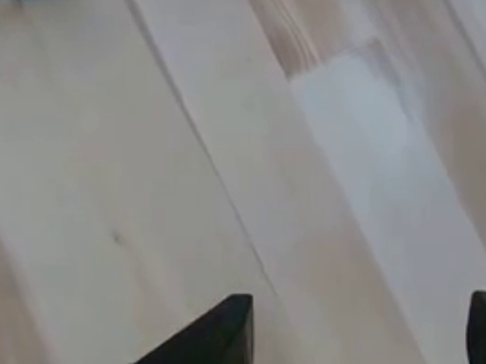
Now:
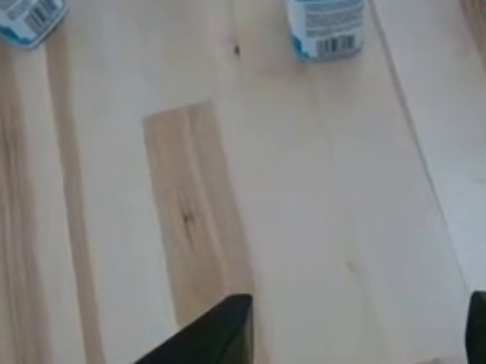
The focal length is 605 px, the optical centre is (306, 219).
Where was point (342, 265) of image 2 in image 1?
[110, 238]
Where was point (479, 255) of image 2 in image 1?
[257, 196]
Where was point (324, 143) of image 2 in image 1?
[61, 98]
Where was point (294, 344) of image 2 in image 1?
[74, 336]
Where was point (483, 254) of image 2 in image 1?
[261, 193]
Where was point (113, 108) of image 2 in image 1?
out of view
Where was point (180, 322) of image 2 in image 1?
out of view
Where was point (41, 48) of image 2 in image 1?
out of view
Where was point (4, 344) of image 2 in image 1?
out of view
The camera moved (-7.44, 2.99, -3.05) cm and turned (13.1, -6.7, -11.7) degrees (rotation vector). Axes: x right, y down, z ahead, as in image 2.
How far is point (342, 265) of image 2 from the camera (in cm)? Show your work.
Match in image 1: (110, 238)
Lens distortion: small
Without the rotation = (110, 238) rotated by (-13.1, 6.7, 11.7) degrees = (168, 343)
Shift in x = 168 − 342 = -174 px
Pixels from centre = 168 − 306 = -138 px
Depth = (focal length × move right − pixels from centre × move ahead) / shift = (605 × (-7.44) − (-138) × (-3.05)) / (-174) = (-4501.2 − 420.9) / (-174) = -4922.1 / (-174) = 28.3 cm
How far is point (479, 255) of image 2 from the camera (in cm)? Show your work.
Match in image 1: (257, 196)
Lens distortion: small
Without the rotation = (257, 196) rotated by (-13.1, 6.7, 11.7) degrees = (319, 332)
Shift in x = 319 − 479 = -160 px
Pixels from centre = 319 − 306 = 13 px
Depth = (focal length × move right − pixels from centre × move ahead) / shift = (605 × (-7.44) − 13 × (-3.05)) / (-160) = (-4501.2 − (-39.65)) / (-160) = -4461.55 / (-160) = 27.9 cm
